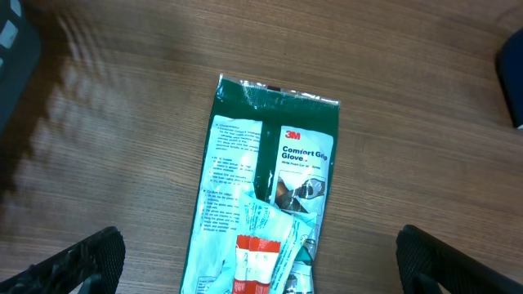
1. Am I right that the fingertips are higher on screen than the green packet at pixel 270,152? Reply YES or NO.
NO
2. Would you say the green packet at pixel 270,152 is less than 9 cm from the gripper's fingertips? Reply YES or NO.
NO
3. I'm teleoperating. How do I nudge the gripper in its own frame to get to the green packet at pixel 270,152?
0.5 cm to the right, then 5.1 cm down, then 17.1 cm forward
